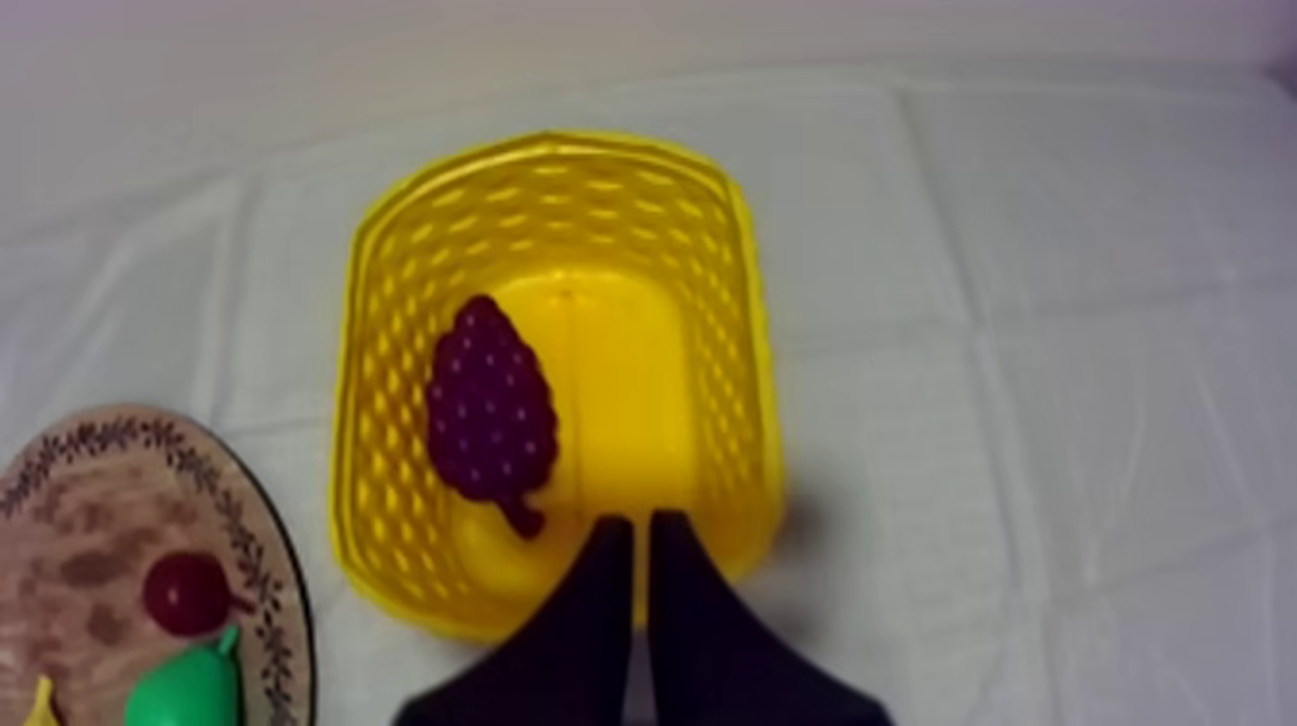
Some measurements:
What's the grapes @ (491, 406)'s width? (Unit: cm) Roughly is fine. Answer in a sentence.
A grasp on the grapes @ (491, 406) requires a jaw opening of about 6 centimeters.
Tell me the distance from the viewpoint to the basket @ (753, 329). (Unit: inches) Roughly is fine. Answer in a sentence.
The estimated depth of the basket @ (753, 329) from the camera is 12 inches.
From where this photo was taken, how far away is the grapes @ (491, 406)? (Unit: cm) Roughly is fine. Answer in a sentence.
The camera is separated from the grapes @ (491, 406) by 34 centimeters.
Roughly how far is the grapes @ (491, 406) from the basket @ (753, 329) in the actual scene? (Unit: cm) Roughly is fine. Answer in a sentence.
distance from the grapes @ (491, 406) to the basket @ (753, 329) is roughly 13 centimeters
